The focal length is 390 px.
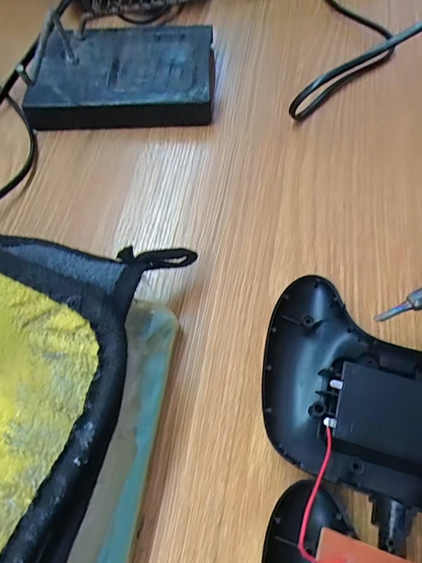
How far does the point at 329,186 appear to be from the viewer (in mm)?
245

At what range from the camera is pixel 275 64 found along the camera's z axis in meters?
0.297

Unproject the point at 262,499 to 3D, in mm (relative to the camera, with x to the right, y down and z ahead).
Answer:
(23, 96, 172)

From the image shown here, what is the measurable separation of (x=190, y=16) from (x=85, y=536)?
0.376 m

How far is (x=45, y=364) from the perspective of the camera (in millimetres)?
146

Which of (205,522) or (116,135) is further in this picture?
(116,135)

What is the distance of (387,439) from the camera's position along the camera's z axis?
0.168m

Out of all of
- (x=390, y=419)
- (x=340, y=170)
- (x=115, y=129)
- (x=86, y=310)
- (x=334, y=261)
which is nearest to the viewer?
(x=86, y=310)

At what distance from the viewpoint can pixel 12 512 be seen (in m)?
0.122

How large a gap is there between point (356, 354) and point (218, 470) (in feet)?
0.280

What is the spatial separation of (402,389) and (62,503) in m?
0.147

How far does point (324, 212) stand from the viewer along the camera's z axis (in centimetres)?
23.7

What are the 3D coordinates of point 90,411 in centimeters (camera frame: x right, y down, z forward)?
(-4.2, 4.5, 13.6)

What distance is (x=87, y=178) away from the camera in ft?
0.848

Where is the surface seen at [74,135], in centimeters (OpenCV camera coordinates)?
(-9.6, -10.4, 27.6)

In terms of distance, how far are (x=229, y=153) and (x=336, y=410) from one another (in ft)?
0.572

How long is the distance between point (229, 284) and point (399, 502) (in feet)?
0.410

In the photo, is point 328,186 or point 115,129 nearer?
point 328,186

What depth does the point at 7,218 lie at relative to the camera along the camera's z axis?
246mm

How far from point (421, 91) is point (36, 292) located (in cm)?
29.6

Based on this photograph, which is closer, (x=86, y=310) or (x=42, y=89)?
(x=86, y=310)

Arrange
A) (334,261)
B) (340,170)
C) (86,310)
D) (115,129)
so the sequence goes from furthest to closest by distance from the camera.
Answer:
(115,129)
(340,170)
(334,261)
(86,310)

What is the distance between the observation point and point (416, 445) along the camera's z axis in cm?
16.6
